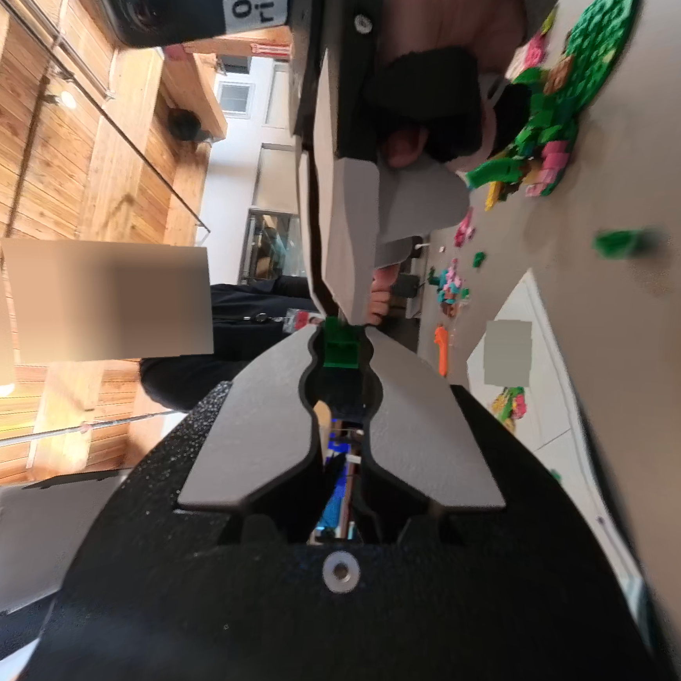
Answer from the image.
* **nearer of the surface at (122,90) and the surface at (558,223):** The surface at (558,223).
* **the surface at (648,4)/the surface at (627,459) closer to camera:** The surface at (627,459).
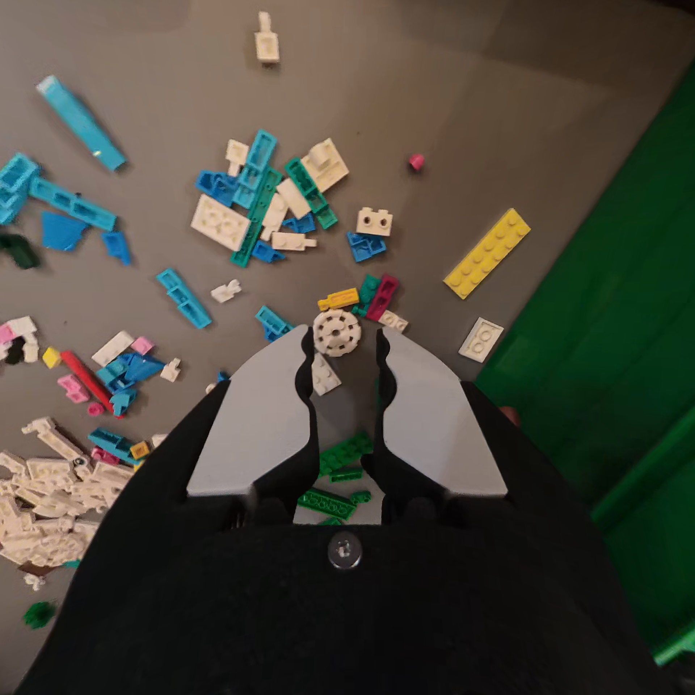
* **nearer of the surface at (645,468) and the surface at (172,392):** The surface at (645,468).
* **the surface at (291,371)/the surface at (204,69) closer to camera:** The surface at (291,371).
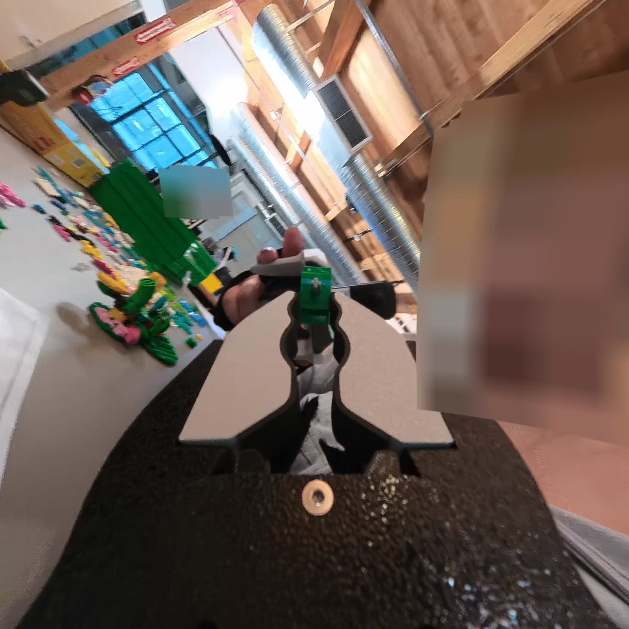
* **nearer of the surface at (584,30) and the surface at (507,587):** The surface at (507,587).
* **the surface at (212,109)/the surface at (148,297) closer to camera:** The surface at (148,297).
